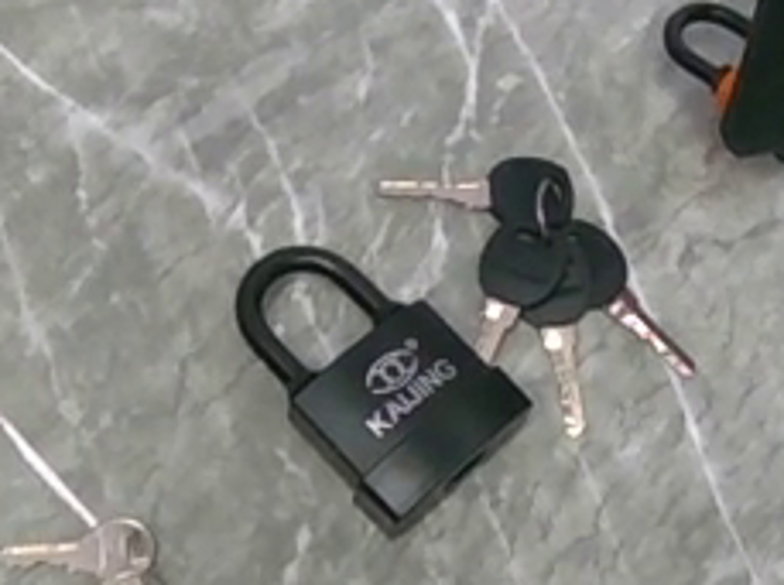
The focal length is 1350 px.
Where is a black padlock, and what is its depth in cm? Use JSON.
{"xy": [405, 412], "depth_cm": 38.1}
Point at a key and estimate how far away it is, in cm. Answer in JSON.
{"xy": [118, 549], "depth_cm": 37.3}
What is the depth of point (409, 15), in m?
0.449
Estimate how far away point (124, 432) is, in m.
0.384
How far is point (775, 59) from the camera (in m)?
0.406
